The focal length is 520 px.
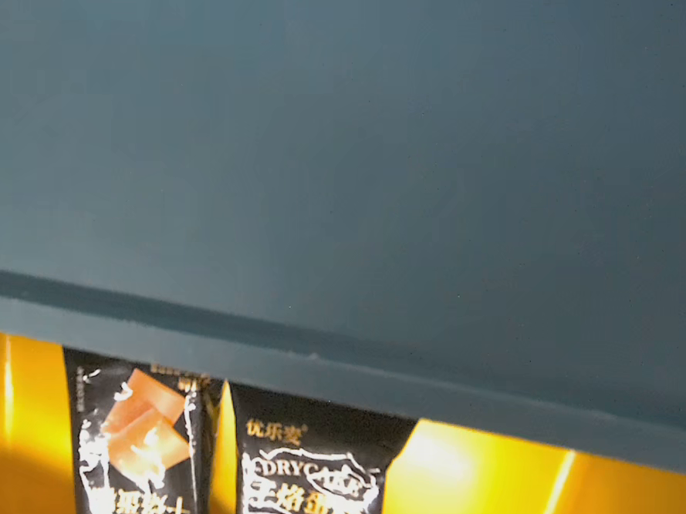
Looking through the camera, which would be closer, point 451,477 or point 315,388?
point 315,388

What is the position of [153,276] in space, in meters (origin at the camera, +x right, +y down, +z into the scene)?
(-0.032, 0.003, 0.083)

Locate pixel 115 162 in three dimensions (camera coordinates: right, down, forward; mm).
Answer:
(-38, -15, 81)

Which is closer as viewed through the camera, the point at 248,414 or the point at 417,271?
the point at 417,271

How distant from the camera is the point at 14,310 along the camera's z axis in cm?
7.9

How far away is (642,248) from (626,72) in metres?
0.023

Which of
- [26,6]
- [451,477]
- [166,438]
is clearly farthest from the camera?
[451,477]

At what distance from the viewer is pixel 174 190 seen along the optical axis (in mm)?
82

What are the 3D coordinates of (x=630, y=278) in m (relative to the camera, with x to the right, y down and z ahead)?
(0.039, 0.003, 0.085)

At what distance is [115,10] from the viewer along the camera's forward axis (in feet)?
0.254

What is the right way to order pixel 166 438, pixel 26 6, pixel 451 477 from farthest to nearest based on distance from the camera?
1. pixel 451 477
2. pixel 166 438
3. pixel 26 6

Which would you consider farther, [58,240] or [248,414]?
[248,414]

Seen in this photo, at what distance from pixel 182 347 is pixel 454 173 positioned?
0.160 ft

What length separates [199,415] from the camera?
0.474 feet

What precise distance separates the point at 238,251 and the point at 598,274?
53mm

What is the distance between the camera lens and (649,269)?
0.085m

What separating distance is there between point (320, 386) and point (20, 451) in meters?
0.134

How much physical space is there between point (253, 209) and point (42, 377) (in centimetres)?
11.5

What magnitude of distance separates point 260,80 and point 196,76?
1.0cm

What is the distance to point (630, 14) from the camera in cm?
8.1

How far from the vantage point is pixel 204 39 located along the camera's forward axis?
7.9 cm

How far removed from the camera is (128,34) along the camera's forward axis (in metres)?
0.078

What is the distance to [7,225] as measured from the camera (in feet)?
0.266
